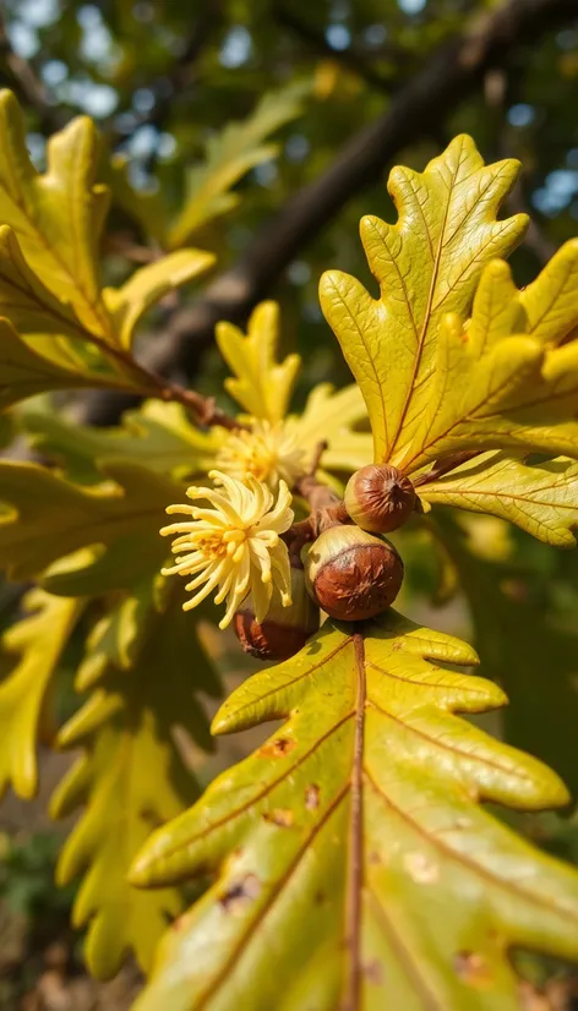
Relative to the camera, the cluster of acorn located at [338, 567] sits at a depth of 18 centimetres.
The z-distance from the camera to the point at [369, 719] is 17 centimetres.
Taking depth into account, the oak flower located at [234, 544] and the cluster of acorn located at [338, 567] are 2 centimetres apart.
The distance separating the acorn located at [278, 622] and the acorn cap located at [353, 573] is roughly 2 centimetres.
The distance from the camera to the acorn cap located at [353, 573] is 18 centimetres.
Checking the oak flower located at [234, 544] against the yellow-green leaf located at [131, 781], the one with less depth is the oak flower.
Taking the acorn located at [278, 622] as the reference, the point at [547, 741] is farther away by 9 centimetres.
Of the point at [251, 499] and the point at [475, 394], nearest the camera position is the point at [475, 394].
